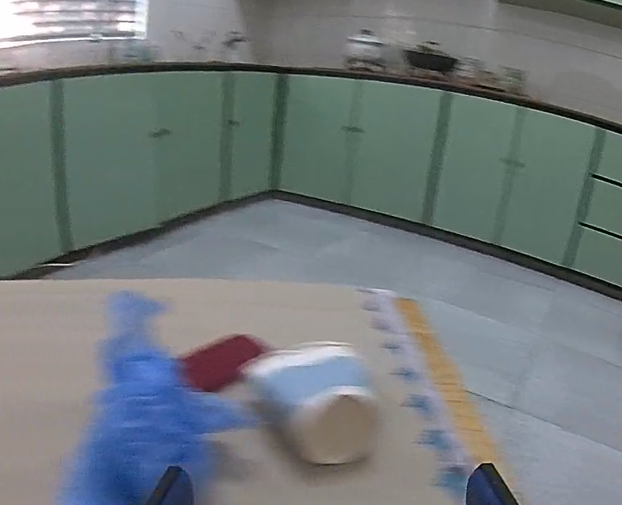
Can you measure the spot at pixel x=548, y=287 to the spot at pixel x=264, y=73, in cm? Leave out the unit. 174.7
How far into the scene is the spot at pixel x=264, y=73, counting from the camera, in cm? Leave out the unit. 243.7
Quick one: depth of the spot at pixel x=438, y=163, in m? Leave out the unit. 2.224
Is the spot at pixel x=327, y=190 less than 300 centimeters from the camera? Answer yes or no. yes
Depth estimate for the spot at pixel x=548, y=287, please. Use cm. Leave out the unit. 190.4
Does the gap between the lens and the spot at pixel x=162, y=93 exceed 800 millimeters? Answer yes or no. yes
